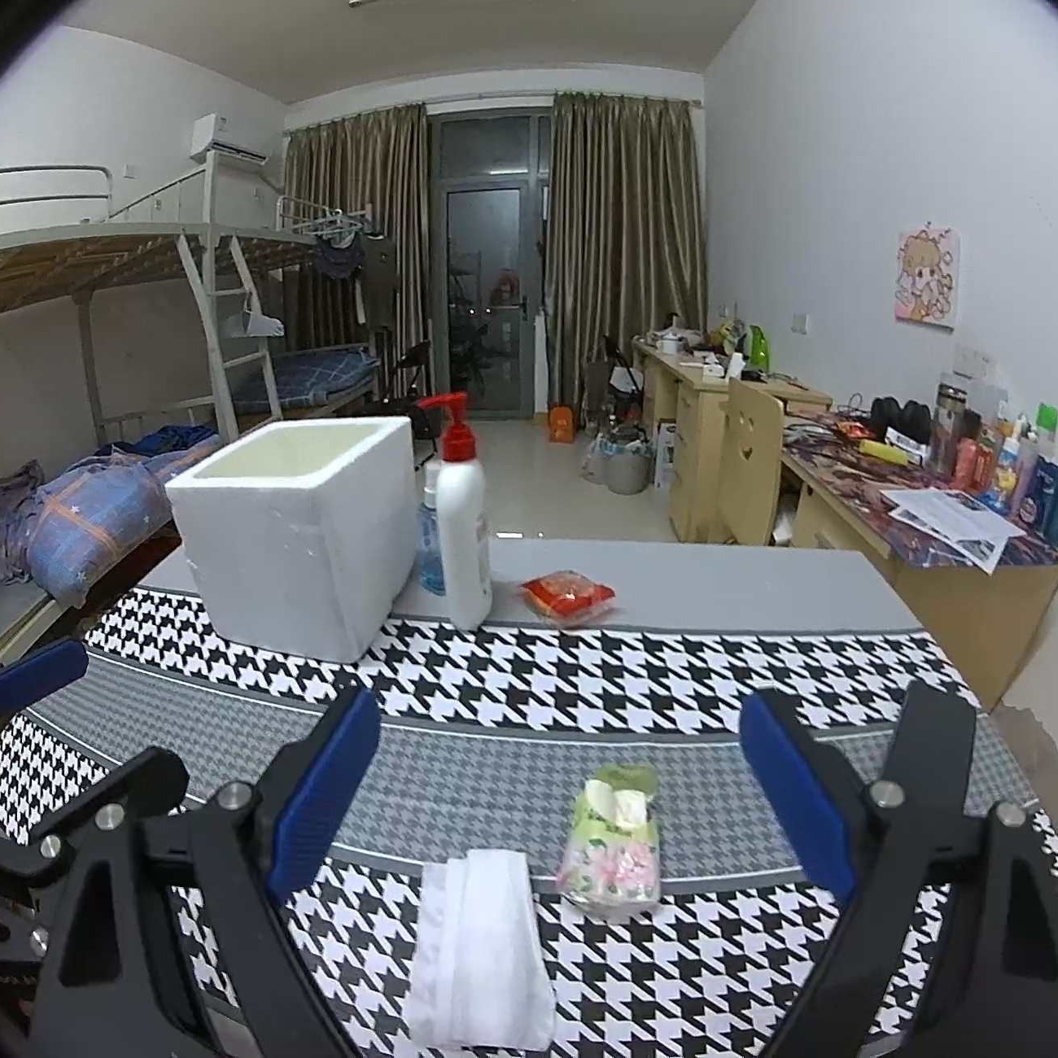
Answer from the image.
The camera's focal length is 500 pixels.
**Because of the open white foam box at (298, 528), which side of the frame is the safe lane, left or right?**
right

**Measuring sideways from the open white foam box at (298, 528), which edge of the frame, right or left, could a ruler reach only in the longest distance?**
right

